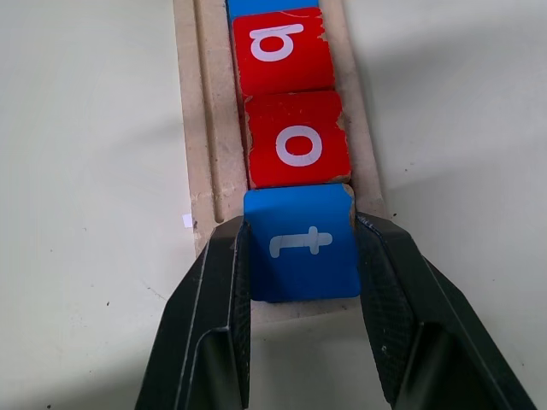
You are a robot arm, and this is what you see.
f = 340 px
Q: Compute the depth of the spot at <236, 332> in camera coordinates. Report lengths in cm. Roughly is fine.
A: 6
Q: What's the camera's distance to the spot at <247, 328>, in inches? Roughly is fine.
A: 3
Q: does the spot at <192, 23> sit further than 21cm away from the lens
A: no
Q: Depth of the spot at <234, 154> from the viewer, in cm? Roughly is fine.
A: 12
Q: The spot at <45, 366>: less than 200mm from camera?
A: yes
